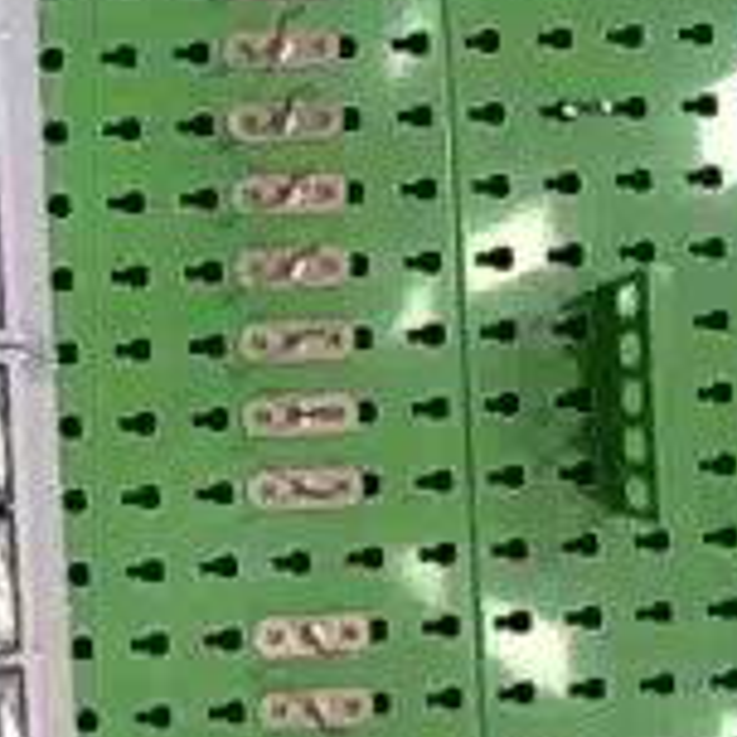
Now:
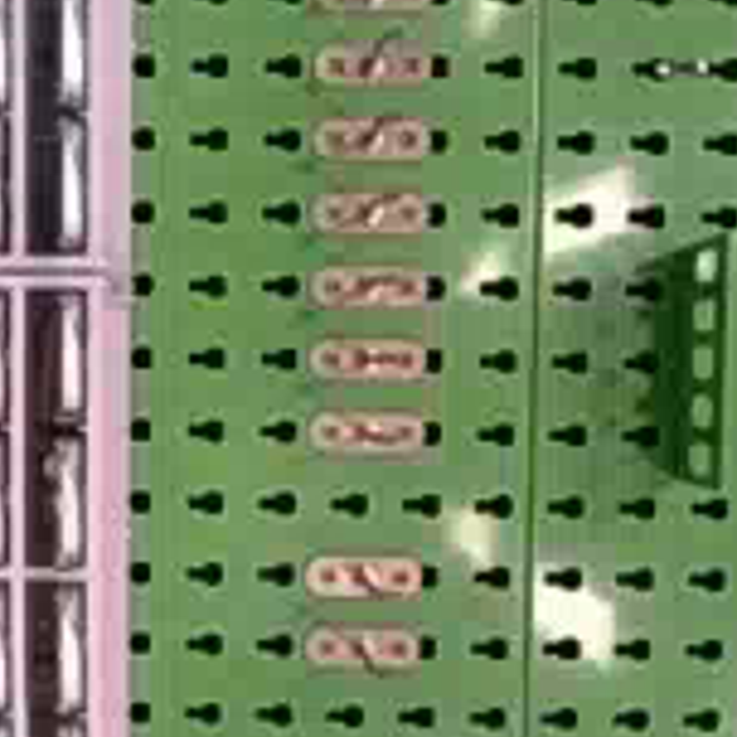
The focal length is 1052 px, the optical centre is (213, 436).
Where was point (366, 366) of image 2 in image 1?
[299, 420]
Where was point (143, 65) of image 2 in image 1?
[54, 132]
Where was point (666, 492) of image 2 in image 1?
[607, 527]
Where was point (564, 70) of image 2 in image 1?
[474, 115]
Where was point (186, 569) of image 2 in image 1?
[130, 641]
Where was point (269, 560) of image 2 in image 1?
[214, 625]
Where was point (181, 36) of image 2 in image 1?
[91, 101]
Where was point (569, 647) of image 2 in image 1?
[524, 691]
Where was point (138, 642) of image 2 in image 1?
[85, 720]
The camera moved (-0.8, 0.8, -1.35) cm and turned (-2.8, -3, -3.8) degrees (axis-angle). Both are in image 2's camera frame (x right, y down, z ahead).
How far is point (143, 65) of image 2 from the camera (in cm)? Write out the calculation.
Same point in image 1: (54, 132)
Lens distortion: small
With the camera's turn undone = (54, 132) rotated by (2.8, 3, 3.8) degrees = (130, 69)
Parallax in x = 130 - 143 = -13 px
Pixels from centre = 130 - 213 = -83 px
Depth = (focal length × move right - pixels from centre × move ahead) / parallax = (1052 × (-0.8) - (-83) × (-1.35)) / (-13) = (-841.6 - 112.05) / (-13) = -953.65 / (-13) = 73.4 cm
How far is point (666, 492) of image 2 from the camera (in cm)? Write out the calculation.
Same point in image 1: (607, 527)
Lens distortion: small
With the camera's turn undone = (607, 527) rotated by (2.8, 3, 3.8) degrees = (664, 505)
Parallax in y = 505 - 492 = 13 px
Pixels from centre = 505 - 436 = 69 px
Depth = (focal length × move down - pixels from centre × move ahead) / parallax = (1052 × 0.8 - 69 × (-1.35)) / 13 = (841.6 - (-93.15)) / 13 = 934.75 / 13 = 71.9 cm
